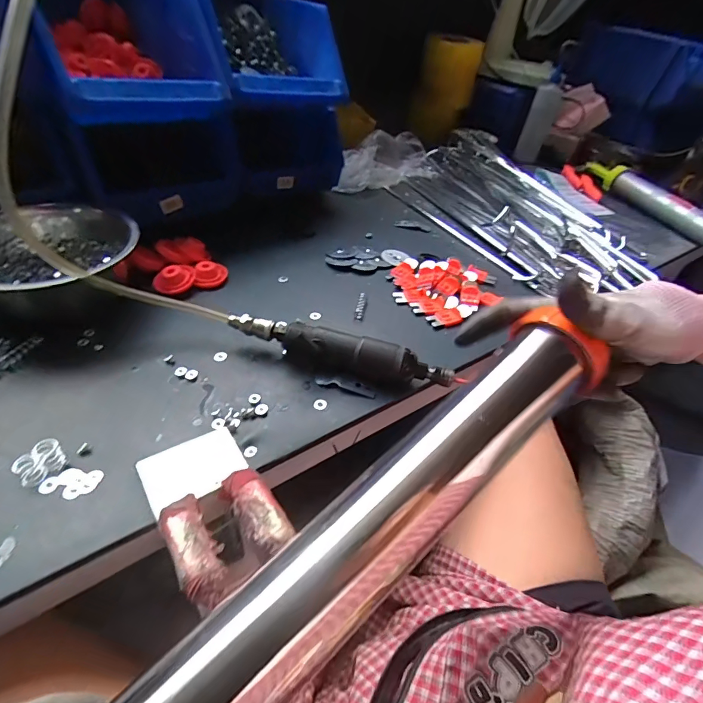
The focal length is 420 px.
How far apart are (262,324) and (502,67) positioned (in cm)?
108.4

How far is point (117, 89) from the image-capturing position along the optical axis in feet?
1.571

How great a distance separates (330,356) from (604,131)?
0.984 m

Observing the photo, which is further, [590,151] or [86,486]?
[590,151]

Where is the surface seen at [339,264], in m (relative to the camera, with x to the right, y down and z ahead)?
(-0.017, -0.125, 0.604)

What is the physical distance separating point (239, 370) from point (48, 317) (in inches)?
8.05

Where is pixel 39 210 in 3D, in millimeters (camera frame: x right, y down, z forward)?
(-356, -161, 478)

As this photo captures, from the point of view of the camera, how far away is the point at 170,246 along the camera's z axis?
1.773 ft

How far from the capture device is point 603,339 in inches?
10.10

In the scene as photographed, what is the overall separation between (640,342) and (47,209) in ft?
1.943

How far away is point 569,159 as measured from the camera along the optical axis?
1.066 m

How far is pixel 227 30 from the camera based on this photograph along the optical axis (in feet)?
2.259

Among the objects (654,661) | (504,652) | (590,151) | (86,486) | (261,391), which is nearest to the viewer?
(654,661)

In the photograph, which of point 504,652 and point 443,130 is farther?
point 443,130

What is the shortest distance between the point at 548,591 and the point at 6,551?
0.444 m

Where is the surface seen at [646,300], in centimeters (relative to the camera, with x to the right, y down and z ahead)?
(18.7, -3.2, 26.5)

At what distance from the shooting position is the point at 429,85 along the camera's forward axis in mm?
1054

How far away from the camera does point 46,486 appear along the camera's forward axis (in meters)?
0.315

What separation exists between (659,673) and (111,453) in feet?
1.223

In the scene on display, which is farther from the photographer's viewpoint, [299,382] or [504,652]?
[299,382]

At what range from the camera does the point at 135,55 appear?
0.621 meters

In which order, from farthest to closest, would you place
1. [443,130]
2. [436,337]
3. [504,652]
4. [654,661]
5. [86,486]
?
[443,130], [436,337], [86,486], [504,652], [654,661]

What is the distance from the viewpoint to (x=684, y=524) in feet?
3.427
